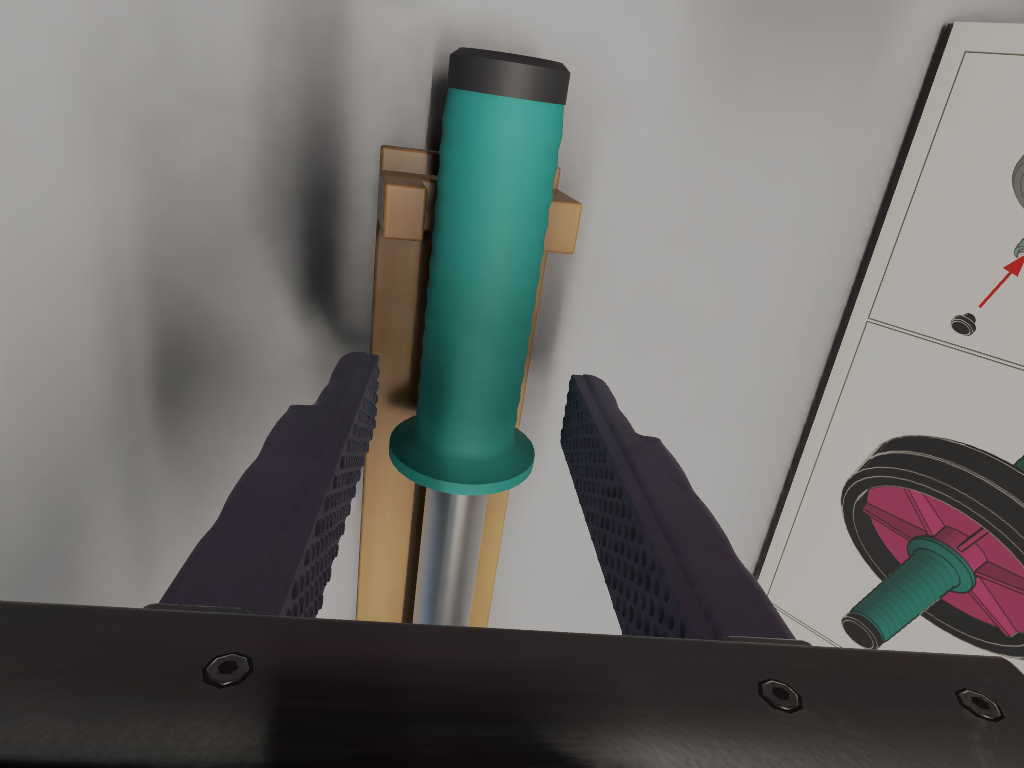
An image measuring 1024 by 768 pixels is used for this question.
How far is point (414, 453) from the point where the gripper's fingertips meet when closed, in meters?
0.026

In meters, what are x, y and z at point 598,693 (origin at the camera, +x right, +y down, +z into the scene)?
(0.009, 0.033, 0.070)

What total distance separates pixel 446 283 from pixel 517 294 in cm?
2.1

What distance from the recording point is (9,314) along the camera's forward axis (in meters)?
0.210

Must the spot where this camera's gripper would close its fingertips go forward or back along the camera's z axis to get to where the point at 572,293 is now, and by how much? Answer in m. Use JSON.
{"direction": "forward", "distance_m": 0.044}

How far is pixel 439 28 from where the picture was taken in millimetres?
203

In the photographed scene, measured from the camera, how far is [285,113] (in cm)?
20.4

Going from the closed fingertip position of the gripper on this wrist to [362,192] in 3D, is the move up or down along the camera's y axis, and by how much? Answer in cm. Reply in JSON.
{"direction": "up", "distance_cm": 6.8}

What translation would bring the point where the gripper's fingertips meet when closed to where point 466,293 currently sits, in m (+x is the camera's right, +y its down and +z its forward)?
(-0.001, -0.031, -0.018)

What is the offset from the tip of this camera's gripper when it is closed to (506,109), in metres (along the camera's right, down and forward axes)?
(0.011, -0.075, -0.038)

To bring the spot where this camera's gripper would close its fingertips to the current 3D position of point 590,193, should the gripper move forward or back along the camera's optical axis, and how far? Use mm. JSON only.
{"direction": "forward", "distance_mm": 28}

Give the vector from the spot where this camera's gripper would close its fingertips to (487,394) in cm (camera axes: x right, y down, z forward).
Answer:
(0.5, -0.2, -0.5)

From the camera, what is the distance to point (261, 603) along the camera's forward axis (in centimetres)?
9.2

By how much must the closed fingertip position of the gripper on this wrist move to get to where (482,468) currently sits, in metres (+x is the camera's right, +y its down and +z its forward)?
(0.003, 0.022, 0.002)

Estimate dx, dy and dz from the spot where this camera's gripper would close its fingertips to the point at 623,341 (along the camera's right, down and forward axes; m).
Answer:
(0.057, -0.022, 0.058)

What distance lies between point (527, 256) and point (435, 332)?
3.6cm

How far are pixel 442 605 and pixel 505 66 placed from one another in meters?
0.180

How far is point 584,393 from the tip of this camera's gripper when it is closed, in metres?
0.037

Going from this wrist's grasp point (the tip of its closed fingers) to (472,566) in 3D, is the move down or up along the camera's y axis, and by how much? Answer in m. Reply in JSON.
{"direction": "down", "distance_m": 0.062}

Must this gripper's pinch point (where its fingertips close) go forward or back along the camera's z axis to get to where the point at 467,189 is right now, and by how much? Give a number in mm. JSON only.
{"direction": "back", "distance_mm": 29}
